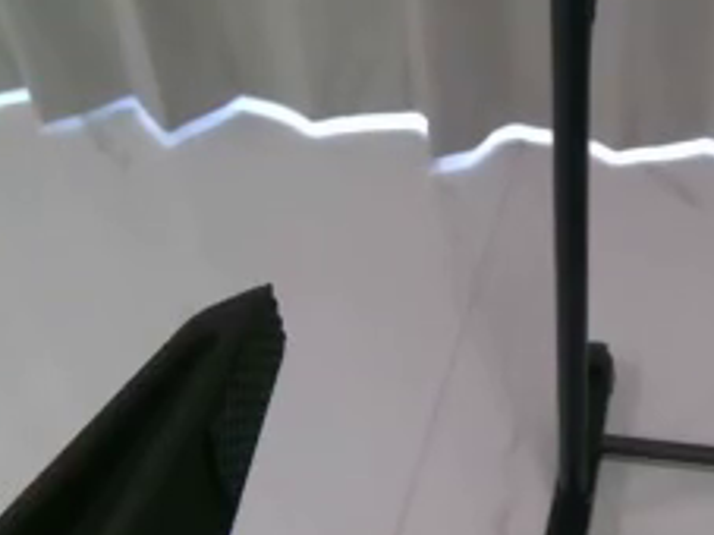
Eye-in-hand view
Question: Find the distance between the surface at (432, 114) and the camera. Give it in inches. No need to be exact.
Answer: 54 in

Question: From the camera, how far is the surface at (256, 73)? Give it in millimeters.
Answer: 1524 mm

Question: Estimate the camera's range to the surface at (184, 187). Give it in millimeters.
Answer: 1423 mm

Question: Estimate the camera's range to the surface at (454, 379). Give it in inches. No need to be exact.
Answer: 42 in

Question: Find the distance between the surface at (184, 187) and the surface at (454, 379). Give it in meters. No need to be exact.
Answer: 0.52 m

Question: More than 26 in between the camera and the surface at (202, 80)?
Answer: yes

